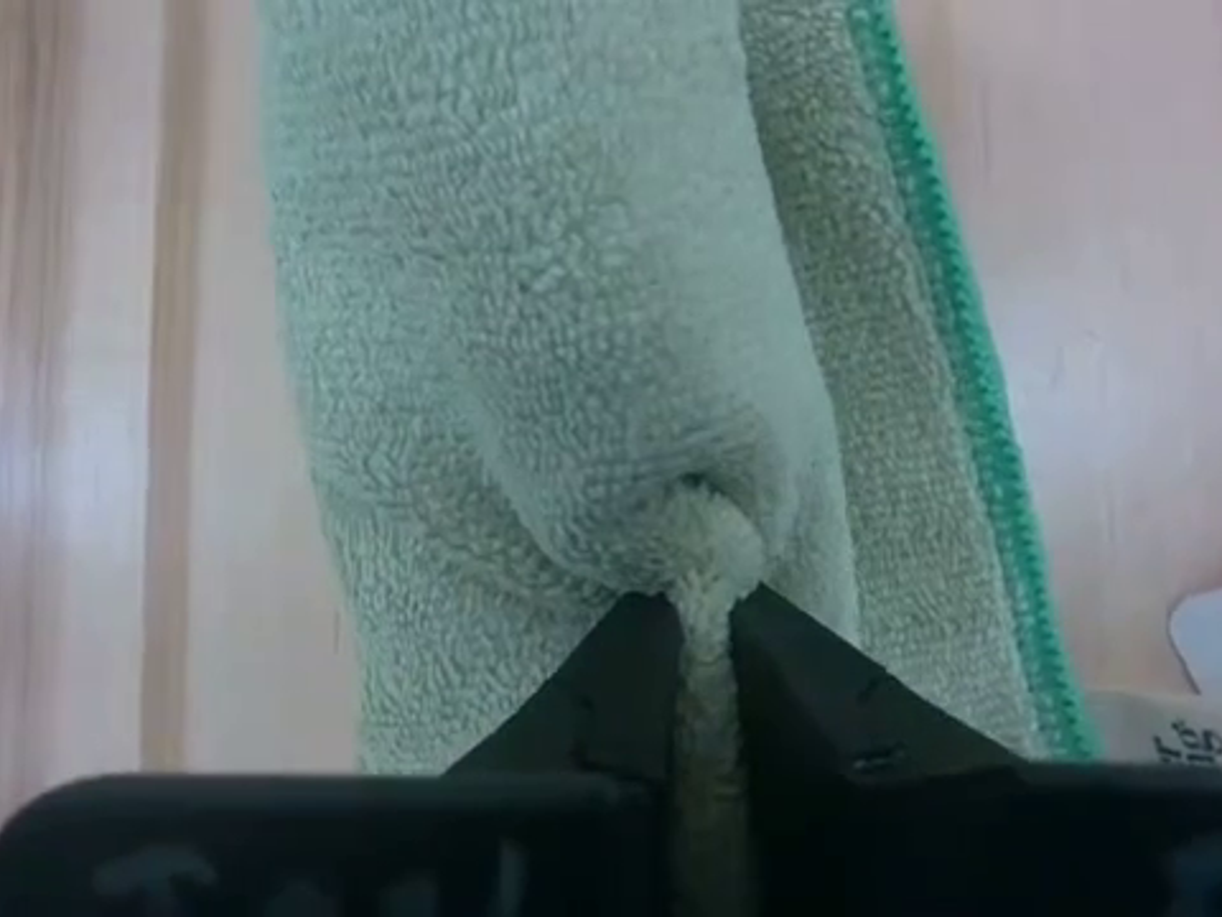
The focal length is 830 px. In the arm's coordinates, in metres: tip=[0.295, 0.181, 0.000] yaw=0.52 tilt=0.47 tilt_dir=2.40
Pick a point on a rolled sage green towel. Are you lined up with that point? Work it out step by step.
Rolled sage green towel: pixel (553, 334)
Where the gripper would land: (689, 594)
Error right in the image ≈ -0.015 m
Error up in the image ≈ 0.034 m
Image right, in the arm's axes = (cos(yaw), sin(yaw)) = (cos(0.52), sin(0.52)) = (0.868, 0.497)
Image up, in the arm's axes = (-sin(yaw), cos(yaw)) = (-0.497, 0.868)
Move = error right · image right + error up · image up = -0.015 · (0.868, 0.497) + 0.034 · (-0.497, 0.868) = (-0.030, 0.022) m
Goal = tip + move = (0.295, 0.181) + (-0.030, 0.022) = (0.265, 0.203) m
Distance to move = √((-0.030)² + 0.022²) = 0.037 m
Lined up (within 0.02 m)? 0.037 ≥ 0.02, so no
